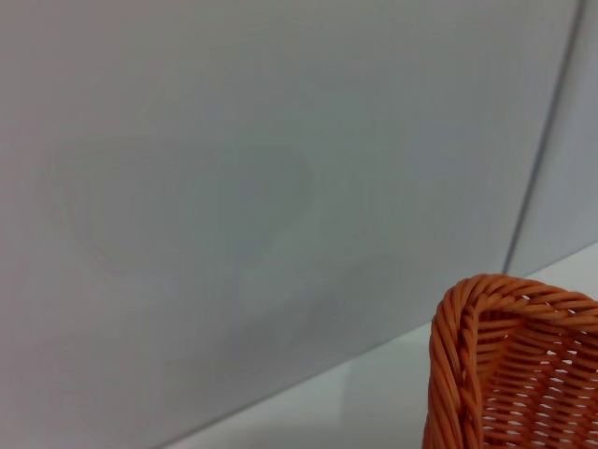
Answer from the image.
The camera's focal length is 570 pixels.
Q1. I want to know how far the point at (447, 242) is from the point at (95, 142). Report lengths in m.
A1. around 0.23 m

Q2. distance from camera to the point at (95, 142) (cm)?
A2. around 18 cm

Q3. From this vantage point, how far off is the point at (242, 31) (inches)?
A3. around 7 in

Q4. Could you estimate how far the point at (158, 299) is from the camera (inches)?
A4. around 10 in

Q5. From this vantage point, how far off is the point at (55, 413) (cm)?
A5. around 27 cm

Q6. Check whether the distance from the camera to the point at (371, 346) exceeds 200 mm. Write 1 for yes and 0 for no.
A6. 1

